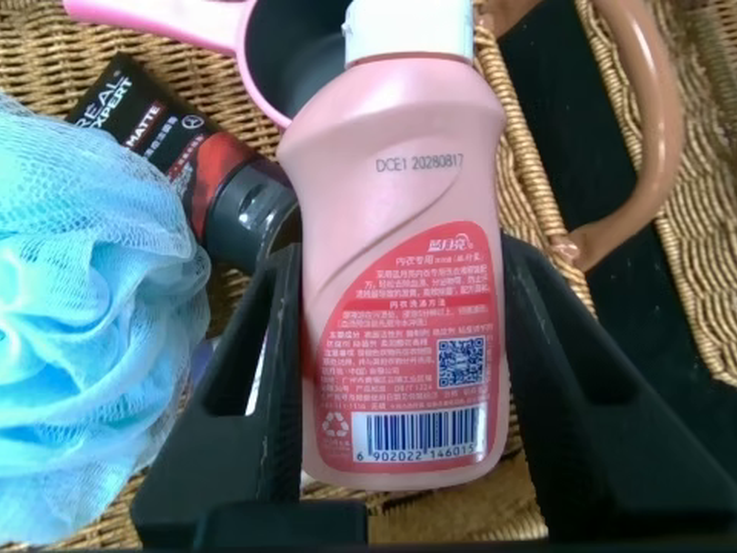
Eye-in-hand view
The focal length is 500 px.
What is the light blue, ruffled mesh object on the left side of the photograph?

A bath sponge

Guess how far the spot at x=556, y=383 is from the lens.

81mm

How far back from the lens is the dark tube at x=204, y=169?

194mm

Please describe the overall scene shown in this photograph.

A pink bottle with a white cap and a red label is positioned between the two black jaws of a gripper. Beneath and around it are woven wicker surfaces, a light blue mesh bath sponge, a dark tube and a pink-handled item with a dark interior. A brown curved handle is visible on the right.

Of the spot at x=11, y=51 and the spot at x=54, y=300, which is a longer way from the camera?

the spot at x=11, y=51

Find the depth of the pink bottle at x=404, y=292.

97mm

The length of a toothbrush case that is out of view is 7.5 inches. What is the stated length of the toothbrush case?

7.5 inches

